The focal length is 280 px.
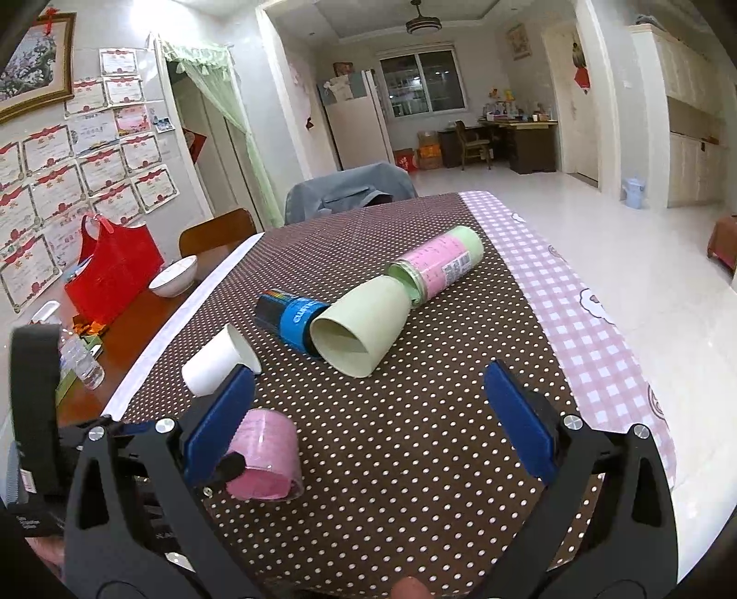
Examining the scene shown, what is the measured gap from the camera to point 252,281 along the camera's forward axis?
57.3 cm

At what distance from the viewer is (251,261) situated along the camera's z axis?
26.73 inches

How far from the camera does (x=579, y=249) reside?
5.094 ft

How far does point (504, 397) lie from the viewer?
89 mm

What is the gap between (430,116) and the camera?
4248 mm

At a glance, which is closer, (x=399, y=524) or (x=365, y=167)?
(x=399, y=524)

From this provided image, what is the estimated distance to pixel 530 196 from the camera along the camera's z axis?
251.8cm

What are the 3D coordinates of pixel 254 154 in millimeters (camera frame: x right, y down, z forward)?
(-990, -1130, 2114)

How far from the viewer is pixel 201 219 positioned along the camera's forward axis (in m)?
1.479

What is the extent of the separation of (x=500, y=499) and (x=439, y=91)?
5321 mm

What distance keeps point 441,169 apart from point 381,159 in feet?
3.628

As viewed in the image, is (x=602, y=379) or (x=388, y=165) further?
(x=388, y=165)

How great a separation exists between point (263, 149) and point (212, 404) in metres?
2.580

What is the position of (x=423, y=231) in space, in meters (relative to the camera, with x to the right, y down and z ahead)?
(0.111, -0.112, 0.573)

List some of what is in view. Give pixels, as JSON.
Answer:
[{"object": "white bowl", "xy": [174, 277]}]

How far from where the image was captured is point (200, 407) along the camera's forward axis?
0.246 ft

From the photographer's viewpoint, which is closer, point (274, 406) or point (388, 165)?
point (274, 406)

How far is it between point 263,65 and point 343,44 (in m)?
2.763
